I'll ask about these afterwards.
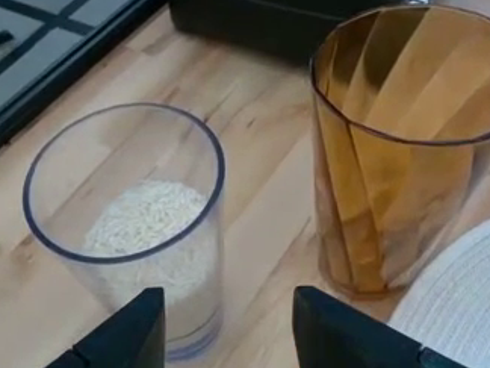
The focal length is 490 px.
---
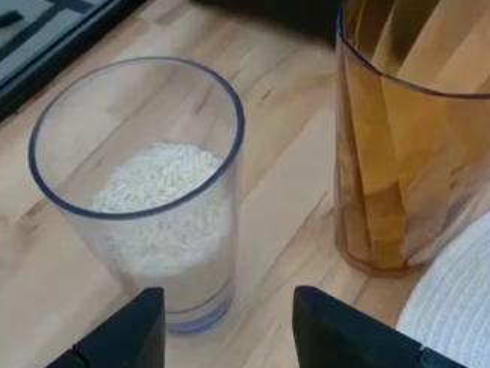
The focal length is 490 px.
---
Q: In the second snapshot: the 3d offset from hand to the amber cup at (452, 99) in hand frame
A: 8 cm right, 4 cm up, 8 cm forward
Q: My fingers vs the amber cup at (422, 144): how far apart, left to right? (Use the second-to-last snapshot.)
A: 8 cm right
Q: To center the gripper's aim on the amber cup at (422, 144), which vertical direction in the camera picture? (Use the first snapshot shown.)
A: Up
